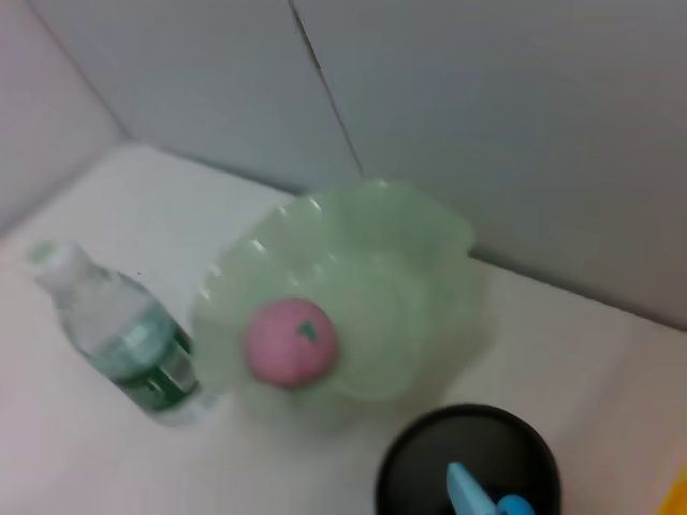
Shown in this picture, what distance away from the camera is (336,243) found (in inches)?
21.81

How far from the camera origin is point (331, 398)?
0.47 meters

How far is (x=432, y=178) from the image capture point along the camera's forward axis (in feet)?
1.61

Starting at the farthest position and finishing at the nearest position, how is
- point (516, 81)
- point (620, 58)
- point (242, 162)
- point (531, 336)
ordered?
point (242, 162)
point (531, 336)
point (516, 81)
point (620, 58)

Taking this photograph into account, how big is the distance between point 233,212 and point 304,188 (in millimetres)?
81

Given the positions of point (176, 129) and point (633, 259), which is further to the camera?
point (176, 129)

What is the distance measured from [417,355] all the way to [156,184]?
430mm

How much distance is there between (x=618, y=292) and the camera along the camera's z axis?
1.462 ft

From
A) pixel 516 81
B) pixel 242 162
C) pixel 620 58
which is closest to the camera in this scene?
pixel 620 58

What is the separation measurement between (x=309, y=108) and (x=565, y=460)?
1.056 feet

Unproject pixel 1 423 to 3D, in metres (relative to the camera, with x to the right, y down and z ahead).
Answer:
(-0.300, 0.142, 0.564)

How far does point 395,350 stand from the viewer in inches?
18.94

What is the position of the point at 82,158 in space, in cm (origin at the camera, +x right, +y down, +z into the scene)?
(-34.0, -12.7, 83.0)

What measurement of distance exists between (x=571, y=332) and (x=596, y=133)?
0.15 m

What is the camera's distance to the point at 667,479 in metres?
0.37

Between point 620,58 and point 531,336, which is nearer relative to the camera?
point 620,58

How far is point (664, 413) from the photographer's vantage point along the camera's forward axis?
15.38 inches

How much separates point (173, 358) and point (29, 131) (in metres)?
0.47

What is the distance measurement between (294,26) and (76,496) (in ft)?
1.24

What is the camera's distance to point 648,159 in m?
0.35

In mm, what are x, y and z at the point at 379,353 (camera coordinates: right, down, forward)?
(22, 71, 485)

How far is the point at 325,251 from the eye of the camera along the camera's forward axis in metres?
0.56

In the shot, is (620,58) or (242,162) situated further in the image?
(242,162)
